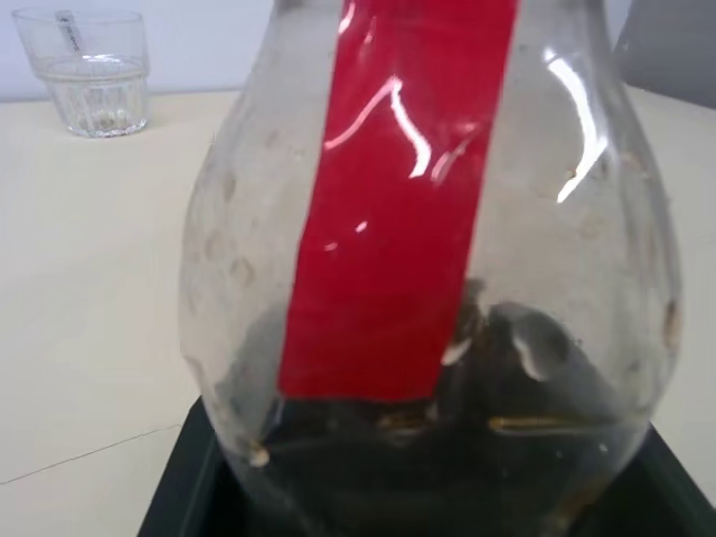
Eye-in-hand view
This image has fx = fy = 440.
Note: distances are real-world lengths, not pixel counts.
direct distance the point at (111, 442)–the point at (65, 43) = 32.1 centimeters.
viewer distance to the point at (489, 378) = 8.4 centimeters.
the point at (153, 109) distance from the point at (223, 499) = 43.8 centimeters.
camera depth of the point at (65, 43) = 32.3 centimeters.
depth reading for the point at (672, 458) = 6.1 centimeters.
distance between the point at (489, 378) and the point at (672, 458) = 3.0 centimeters.
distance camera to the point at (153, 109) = 41.5 centimeters.
